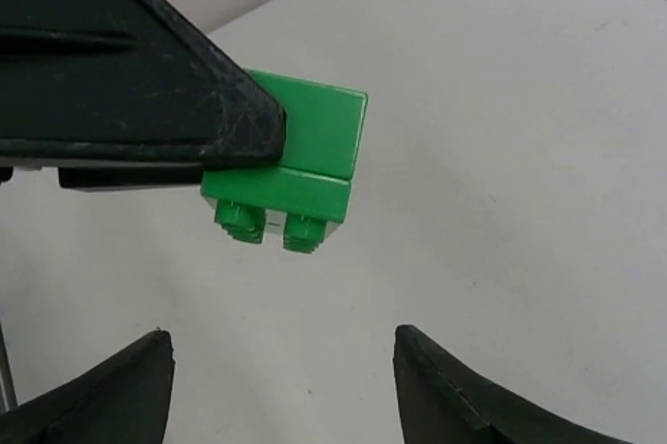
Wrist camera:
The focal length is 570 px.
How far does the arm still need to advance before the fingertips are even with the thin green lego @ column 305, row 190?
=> 0.8 cm
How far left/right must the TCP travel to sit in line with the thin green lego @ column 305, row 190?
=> right by 0.6 cm
